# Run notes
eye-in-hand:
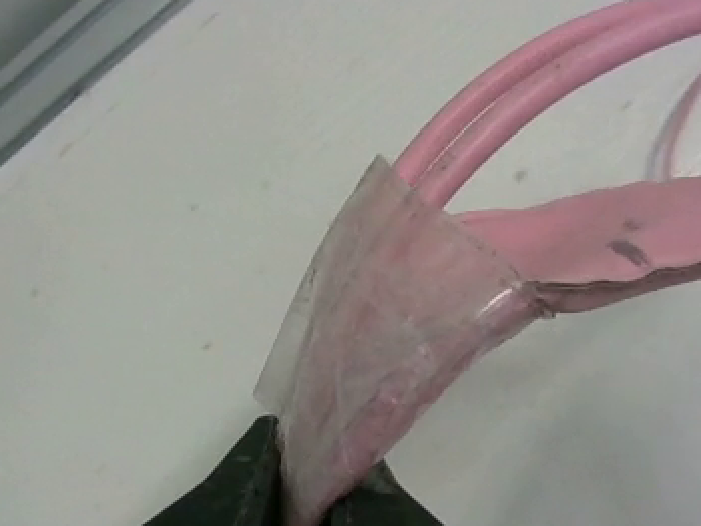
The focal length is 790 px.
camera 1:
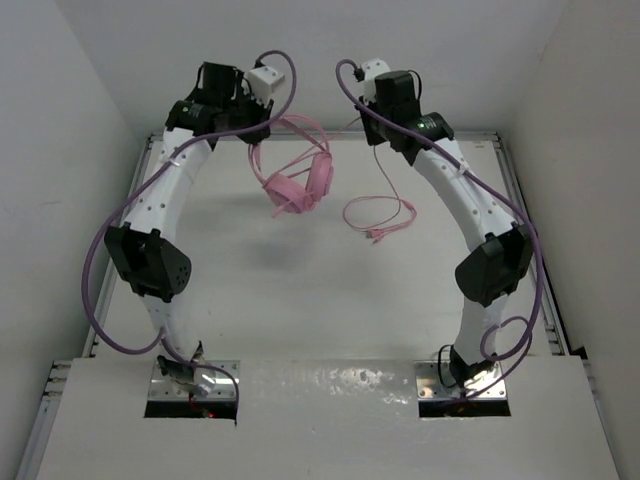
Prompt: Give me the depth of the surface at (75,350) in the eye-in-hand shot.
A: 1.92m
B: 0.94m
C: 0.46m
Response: C

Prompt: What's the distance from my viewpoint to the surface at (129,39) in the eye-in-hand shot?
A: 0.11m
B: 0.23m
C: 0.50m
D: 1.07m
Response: C

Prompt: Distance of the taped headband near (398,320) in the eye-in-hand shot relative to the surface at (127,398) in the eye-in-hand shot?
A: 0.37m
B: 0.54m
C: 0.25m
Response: A

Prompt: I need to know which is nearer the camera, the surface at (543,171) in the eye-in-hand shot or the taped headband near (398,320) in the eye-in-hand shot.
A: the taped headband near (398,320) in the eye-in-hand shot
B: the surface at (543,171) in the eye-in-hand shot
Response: A

